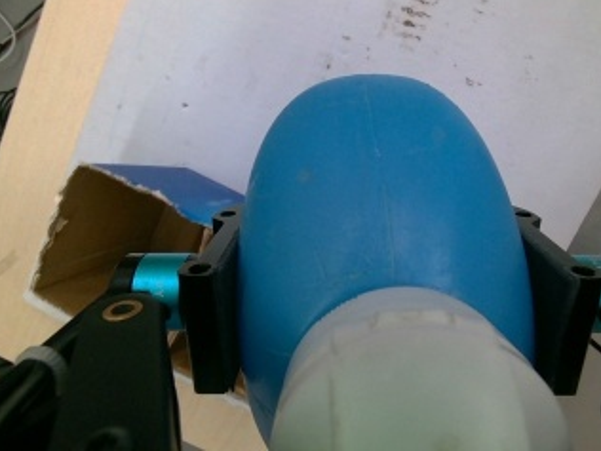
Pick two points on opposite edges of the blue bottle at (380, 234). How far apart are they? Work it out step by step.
Physical size ≈ 6.1 cm
Edge pixels: (240, 277), (507, 196)
Size in the image = sqrt((507 - 240)^2 + (277 - 196)^2) = 279 px
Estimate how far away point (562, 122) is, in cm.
39.8
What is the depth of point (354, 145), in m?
0.086
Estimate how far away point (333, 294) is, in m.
0.074
